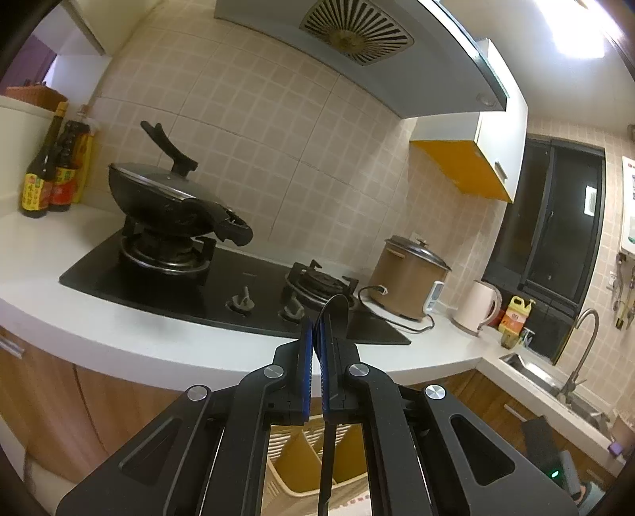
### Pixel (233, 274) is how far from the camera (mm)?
~539 mm

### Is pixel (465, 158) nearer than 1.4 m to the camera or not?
Yes

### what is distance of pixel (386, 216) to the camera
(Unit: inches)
~41.1 in

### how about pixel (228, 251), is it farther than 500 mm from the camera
Yes

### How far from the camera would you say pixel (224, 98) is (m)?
~0.616 m

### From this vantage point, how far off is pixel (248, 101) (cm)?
~65.5 cm

